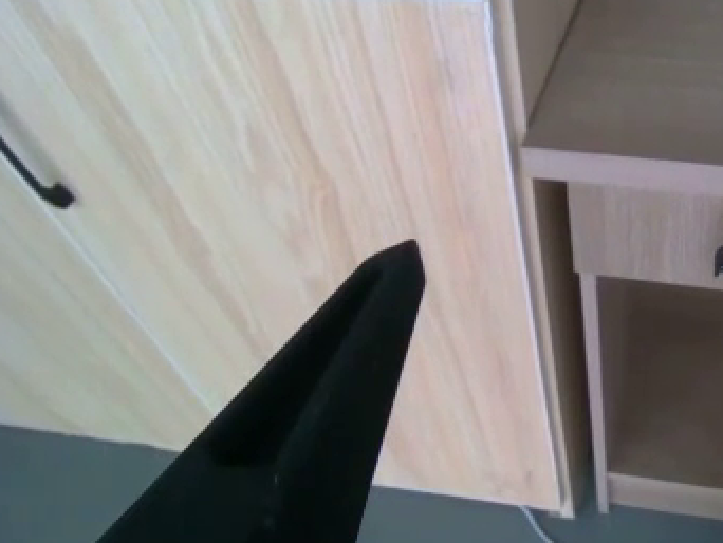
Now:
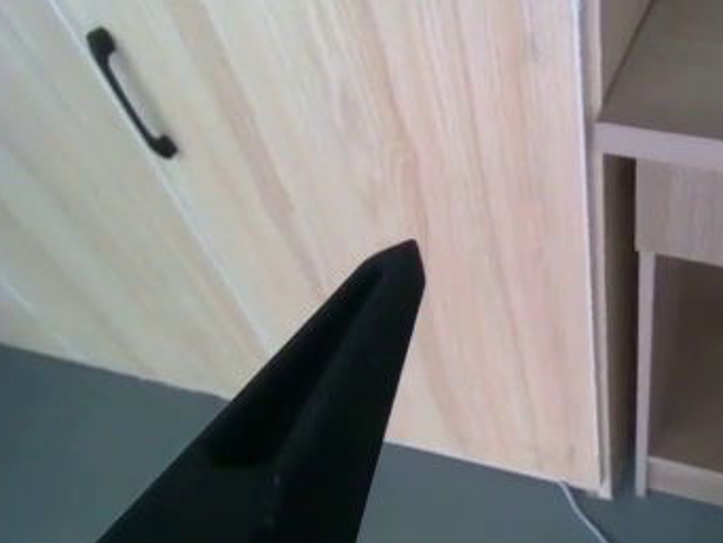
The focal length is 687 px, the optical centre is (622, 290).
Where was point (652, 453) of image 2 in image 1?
[611, 469]
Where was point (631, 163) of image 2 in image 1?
[561, 187]
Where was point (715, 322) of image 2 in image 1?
[667, 329]
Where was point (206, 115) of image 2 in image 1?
[102, 160]
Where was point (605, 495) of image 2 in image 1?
[568, 515]
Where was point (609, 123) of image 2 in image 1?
[536, 147]
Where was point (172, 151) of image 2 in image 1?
[68, 199]
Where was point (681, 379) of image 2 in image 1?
[636, 390]
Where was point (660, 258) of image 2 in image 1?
[601, 279]
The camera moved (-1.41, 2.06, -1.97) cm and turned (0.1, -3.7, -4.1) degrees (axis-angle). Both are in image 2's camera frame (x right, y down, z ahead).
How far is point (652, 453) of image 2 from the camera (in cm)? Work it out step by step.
In image 1: (611, 469)
Lens distortion: small
With the camera's turn undone = (611, 469) rotated by (-0.1, 3.7, 4.1) degrees = (643, 471)
Disparity in y = 471 - 453 = 18 px
Pixels from centre = 471 - 290 = 181 px
Depth = (focal length * move down - pixels from centre * move ahead) / disparity = (687 * 2.06 - 181 * (-1.97)) / 18 = (1415.22 - (-356.57)) / 18 = 1771.79 / 18 = 98.4 cm
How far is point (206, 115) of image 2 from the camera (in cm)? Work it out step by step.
In image 1: (102, 160)
Lens distortion: too large to triangulate
Depth ~ 60.7 cm
